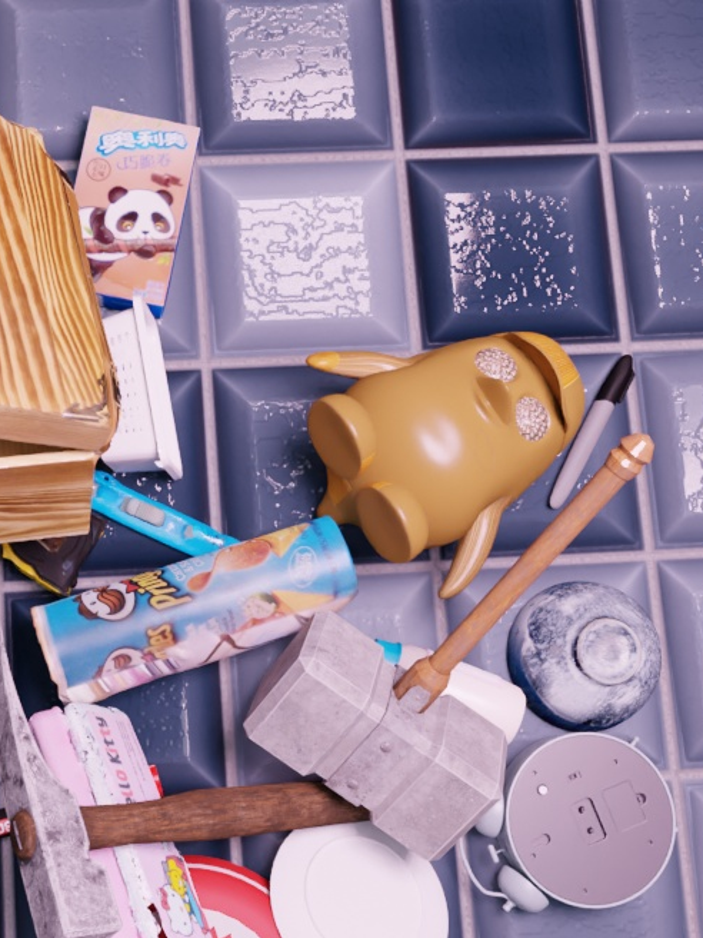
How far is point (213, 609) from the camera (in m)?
0.91
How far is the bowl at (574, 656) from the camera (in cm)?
96.4
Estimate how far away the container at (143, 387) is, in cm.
97.4
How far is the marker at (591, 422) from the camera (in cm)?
101.6
